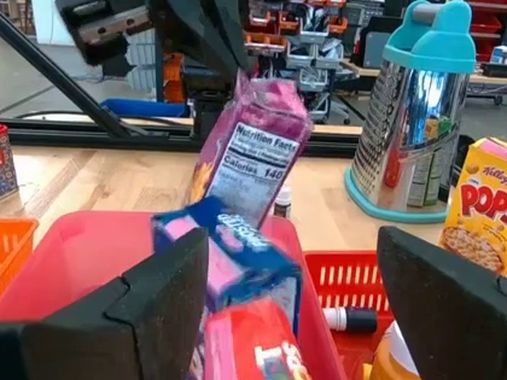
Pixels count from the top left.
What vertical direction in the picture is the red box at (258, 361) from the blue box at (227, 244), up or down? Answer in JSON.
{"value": "down"}
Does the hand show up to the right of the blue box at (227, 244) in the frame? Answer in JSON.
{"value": true}
